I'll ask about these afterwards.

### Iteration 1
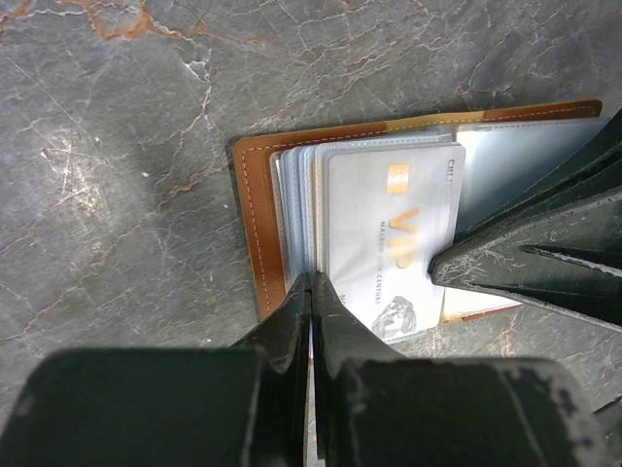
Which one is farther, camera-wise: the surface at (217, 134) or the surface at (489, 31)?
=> surface at (489, 31)
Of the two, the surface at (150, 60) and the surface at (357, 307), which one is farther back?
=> surface at (357, 307)

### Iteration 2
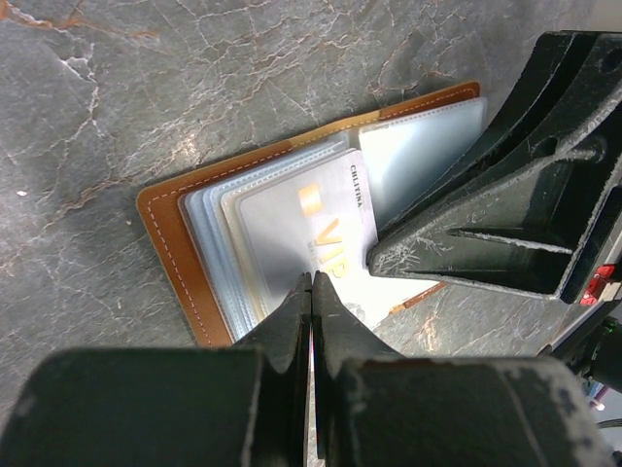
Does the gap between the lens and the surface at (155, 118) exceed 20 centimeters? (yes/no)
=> No
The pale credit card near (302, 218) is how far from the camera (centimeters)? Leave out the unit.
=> 14.2
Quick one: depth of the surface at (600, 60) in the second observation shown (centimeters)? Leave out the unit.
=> 13.1
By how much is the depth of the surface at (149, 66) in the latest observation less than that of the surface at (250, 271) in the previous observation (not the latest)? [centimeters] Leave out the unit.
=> 3.7
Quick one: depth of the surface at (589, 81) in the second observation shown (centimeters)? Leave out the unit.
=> 13.2
